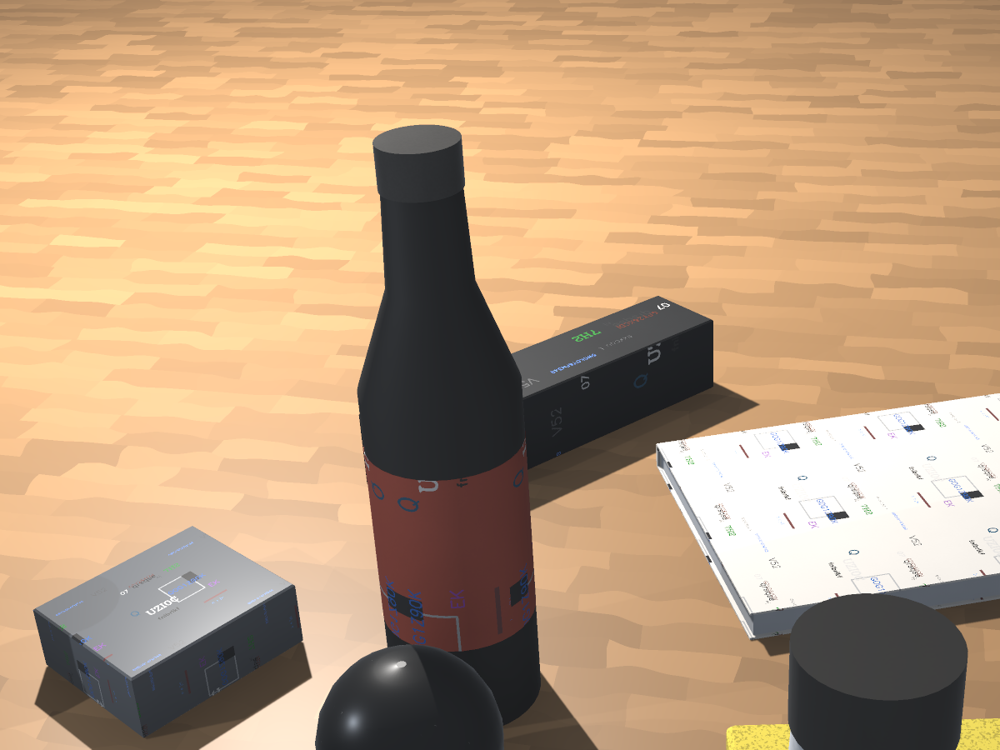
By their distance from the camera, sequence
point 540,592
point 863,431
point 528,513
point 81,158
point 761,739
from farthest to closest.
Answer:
point 81,158 → point 863,431 → point 540,592 → point 528,513 → point 761,739

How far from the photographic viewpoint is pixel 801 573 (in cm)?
66.1

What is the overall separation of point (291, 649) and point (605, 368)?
0.223m

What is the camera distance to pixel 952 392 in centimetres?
82.0

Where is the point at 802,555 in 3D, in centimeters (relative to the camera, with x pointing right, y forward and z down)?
(13.1, 67.3, 7.8)

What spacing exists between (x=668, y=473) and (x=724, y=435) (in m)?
0.036

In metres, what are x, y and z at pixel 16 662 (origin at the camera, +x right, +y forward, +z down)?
(-0.206, 0.663, 0.122)

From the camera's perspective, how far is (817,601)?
2.111ft

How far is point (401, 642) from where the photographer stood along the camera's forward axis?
0.596m

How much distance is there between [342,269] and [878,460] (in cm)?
41.0

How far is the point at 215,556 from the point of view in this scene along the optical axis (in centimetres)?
67.2

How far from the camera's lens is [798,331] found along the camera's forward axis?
0.894 m

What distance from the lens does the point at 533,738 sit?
60.0 centimetres

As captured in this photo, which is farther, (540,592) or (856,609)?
(540,592)

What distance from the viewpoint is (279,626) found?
650 mm

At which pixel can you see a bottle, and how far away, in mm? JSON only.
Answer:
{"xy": [446, 432], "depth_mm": 542}

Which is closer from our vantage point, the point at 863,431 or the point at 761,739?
the point at 761,739

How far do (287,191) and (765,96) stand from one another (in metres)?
0.406
